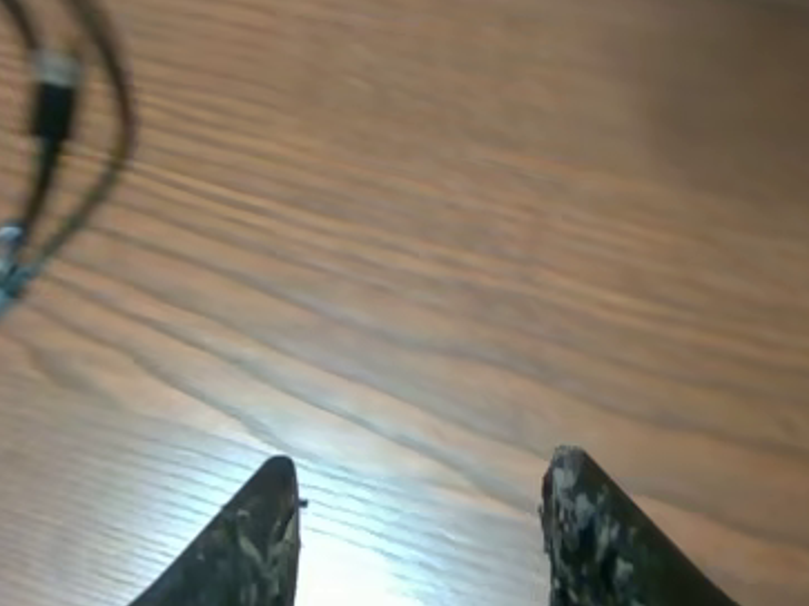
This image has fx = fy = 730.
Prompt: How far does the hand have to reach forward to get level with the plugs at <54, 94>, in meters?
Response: 0.214 m

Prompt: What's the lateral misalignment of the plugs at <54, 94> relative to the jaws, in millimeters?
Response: 143 mm left

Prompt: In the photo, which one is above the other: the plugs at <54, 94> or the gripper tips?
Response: the plugs at <54, 94>

